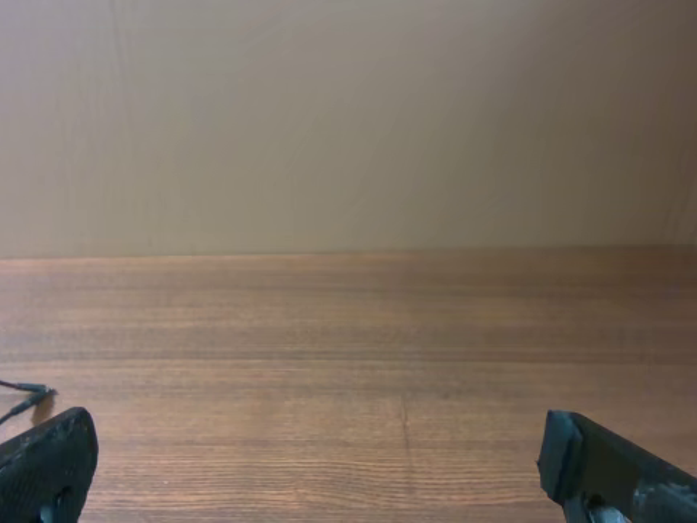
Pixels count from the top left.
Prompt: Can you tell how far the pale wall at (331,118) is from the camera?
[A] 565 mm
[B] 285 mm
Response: A

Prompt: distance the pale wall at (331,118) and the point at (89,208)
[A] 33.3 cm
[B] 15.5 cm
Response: A

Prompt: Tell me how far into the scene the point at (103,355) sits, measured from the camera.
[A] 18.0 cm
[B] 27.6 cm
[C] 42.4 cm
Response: C

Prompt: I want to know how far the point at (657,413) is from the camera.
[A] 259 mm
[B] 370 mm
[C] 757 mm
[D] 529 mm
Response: B

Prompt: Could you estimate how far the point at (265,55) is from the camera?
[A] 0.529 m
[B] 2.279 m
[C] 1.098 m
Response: A

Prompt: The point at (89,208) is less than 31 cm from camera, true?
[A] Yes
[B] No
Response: B

